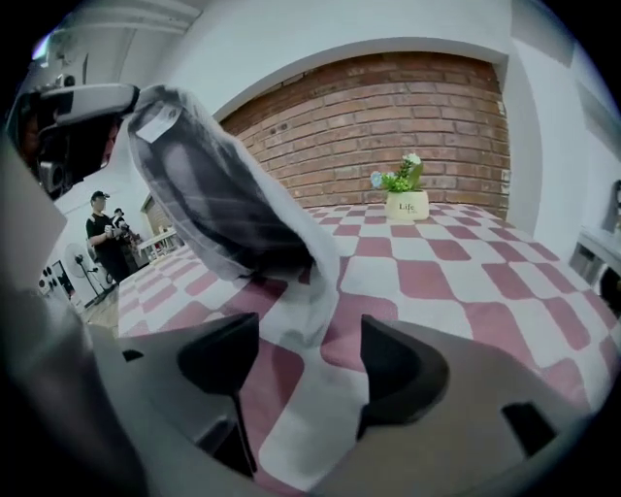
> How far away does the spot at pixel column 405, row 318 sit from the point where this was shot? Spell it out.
Twelve centimetres
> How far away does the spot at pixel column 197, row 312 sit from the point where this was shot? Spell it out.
Seventeen centimetres
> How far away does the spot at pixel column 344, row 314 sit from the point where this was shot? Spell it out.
Fourteen centimetres
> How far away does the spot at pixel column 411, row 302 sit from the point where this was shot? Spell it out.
Thirteen centimetres
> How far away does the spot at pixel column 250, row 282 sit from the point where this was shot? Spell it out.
Twenty-two centimetres
